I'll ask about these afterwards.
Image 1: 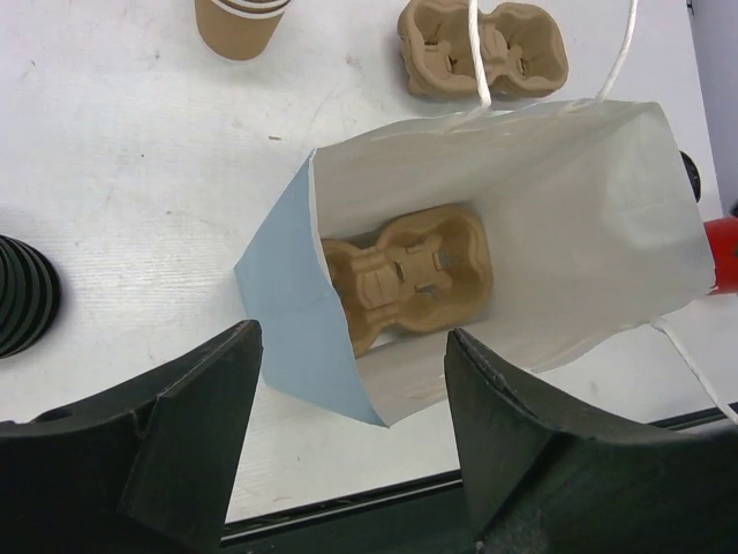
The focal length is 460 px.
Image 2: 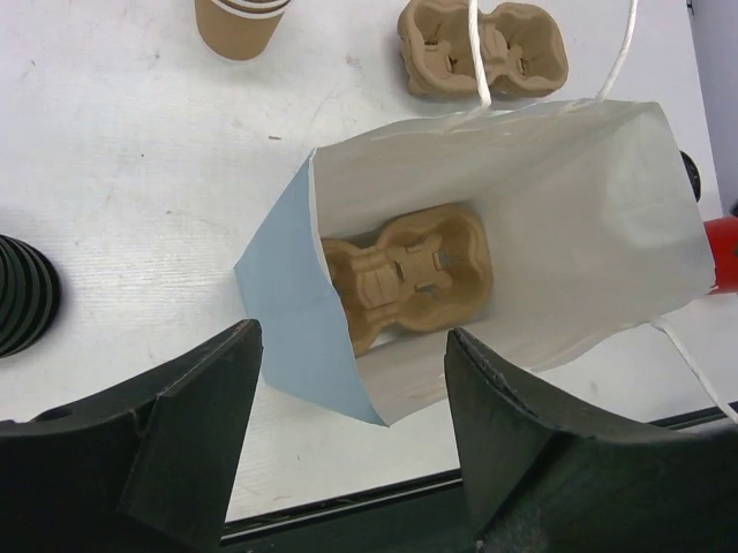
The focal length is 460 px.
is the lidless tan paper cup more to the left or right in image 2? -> Left.
